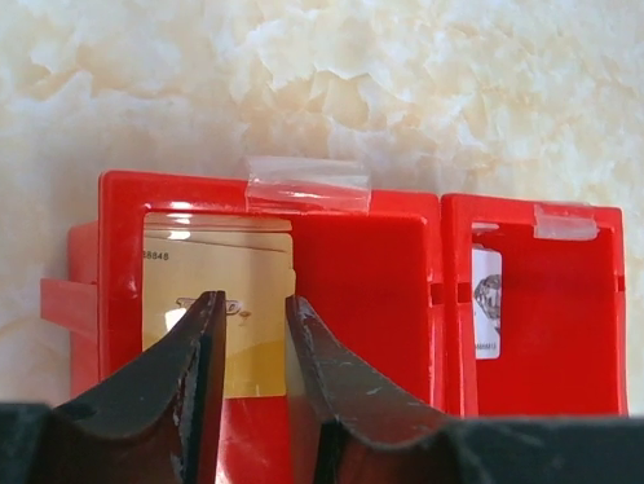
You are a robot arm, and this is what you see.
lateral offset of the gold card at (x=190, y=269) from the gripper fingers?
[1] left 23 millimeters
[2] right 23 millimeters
[1] left 23 millimeters
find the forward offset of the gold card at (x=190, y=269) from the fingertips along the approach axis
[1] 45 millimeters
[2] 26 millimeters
[1] 45 millimeters
